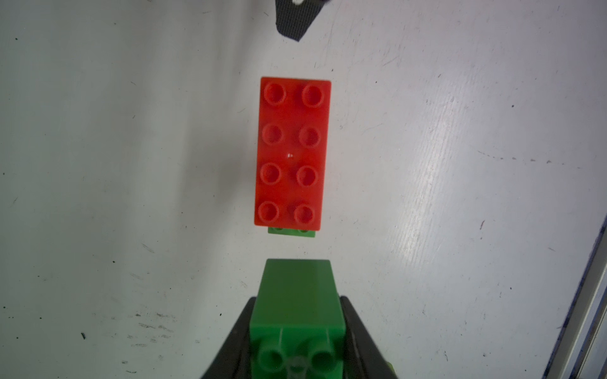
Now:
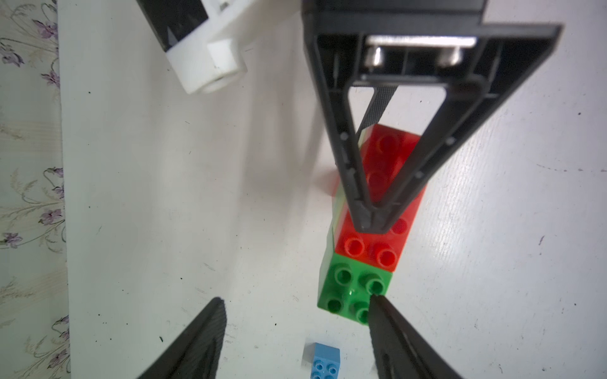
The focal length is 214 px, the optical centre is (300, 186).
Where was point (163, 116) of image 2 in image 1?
[105, 76]
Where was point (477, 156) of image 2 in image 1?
[426, 140]
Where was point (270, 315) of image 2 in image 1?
[215, 303]
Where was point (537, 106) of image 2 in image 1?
[478, 95]
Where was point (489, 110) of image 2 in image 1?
moved
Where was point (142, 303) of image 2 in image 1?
[64, 291]
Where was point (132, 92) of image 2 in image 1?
[69, 46]
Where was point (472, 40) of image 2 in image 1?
moved
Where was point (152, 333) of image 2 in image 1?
[74, 328]
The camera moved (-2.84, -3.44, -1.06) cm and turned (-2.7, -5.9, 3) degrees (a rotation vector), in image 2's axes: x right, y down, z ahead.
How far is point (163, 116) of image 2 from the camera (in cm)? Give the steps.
Same point in image 1: (105, 76)
Lens distortion: small, but non-square pixels can throw off triangulation
Depth by eye: about 25.9 cm
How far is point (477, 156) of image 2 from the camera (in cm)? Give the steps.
Same point in image 1: (426, 140)
Lens distortion: small
Without the rotation = (426, 140) rotated by (2.7, 5.9, -3) degrees = (456, 118)
Disparity in y = 118 - 156 = -38 px
Pixels from centre = 118 - 186 = -68 px
Depth = (focal length * move down - pixels from centre * move ahead) / disparity = (214 * (-3.44) - (-68) * (-1.06)) / (-38) = (-736.16 - 72.08) / (-38) = -808.24 / (-38) = 21.3 cm
